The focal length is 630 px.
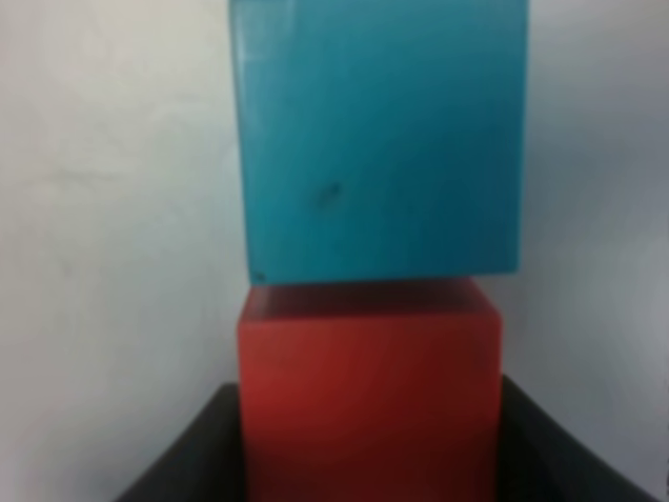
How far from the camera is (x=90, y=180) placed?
127 millimetres

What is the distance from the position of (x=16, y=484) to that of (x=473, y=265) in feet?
0.38

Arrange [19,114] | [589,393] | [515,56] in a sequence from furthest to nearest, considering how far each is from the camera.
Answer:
1. [589,393]
2. [19,114]
3. [515,56]

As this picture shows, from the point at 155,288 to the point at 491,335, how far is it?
0.237ft

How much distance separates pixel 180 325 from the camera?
0.14 meters

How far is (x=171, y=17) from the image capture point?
121mm

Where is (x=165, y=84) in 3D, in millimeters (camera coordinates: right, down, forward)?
(-33, -32, 124)

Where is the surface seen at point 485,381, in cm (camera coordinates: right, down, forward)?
(2.3, 2.0, 9.7)

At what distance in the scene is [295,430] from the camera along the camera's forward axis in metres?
0.10

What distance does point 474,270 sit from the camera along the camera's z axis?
0.294 feet

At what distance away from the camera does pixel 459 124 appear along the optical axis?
8.5 centimetres

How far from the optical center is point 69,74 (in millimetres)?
122

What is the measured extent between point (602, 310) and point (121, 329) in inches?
4.16

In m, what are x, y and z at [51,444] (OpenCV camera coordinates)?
(-0.062, 0.043, 0.140)

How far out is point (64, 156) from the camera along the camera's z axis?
12.6cm

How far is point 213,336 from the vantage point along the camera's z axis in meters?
0.14

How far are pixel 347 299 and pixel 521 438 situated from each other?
33mm

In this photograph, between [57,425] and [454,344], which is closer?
[454,344]

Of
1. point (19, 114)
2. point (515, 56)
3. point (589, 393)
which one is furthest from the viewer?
point (589, 393)

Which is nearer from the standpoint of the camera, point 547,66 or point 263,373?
point 263,373

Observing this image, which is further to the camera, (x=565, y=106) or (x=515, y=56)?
(x=565, y=106)
